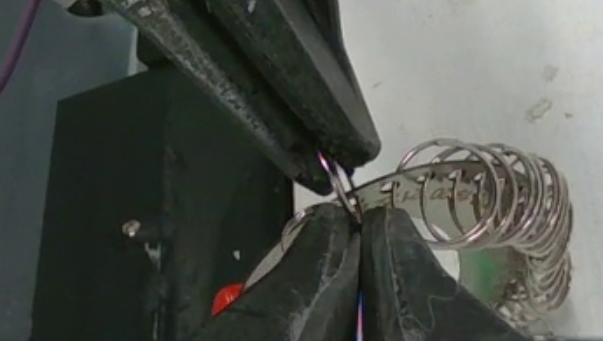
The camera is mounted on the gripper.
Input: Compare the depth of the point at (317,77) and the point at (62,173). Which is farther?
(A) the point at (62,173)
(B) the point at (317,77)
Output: A
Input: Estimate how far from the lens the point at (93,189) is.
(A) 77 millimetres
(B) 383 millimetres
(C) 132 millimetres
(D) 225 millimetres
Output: B
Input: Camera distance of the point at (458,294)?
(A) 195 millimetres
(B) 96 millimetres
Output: B
